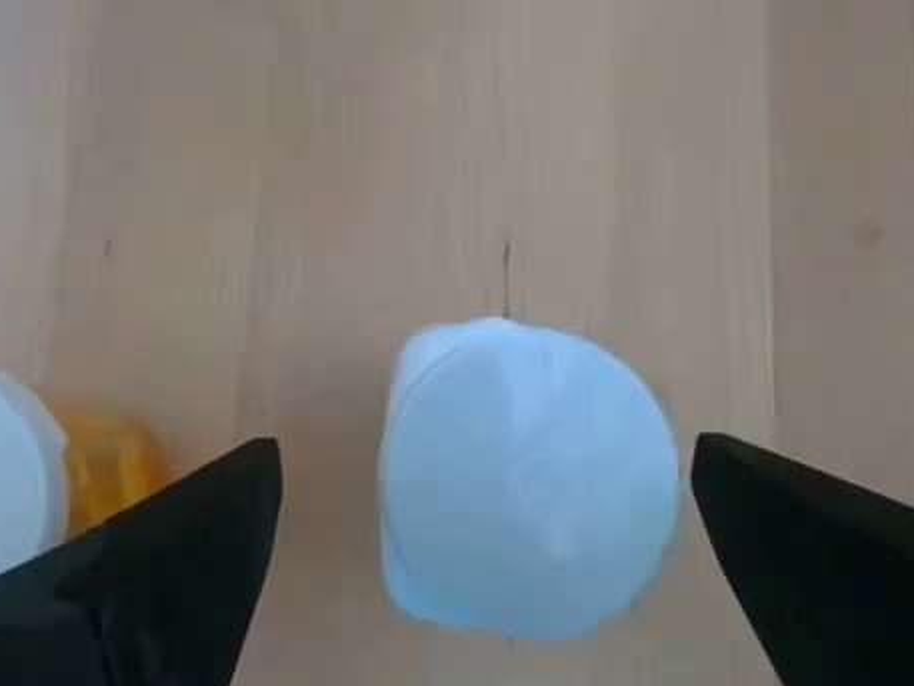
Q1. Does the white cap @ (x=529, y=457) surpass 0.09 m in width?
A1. no

